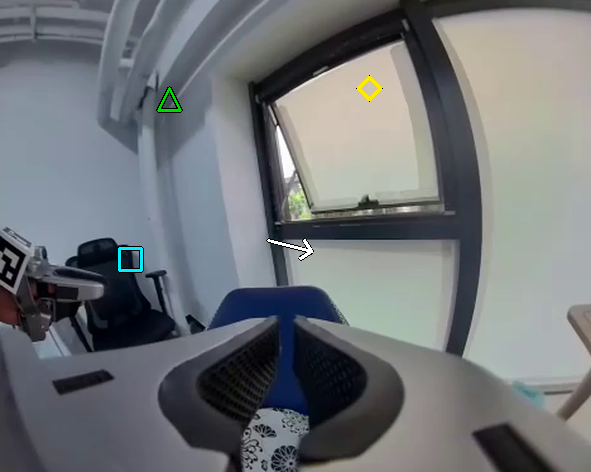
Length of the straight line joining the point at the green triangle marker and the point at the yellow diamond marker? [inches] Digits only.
52.2
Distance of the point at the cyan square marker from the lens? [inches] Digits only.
45.9
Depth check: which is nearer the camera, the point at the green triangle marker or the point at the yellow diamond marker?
point at the yellow diamond marker
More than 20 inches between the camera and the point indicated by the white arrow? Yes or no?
yes
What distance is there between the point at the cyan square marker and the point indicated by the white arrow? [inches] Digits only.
52.4
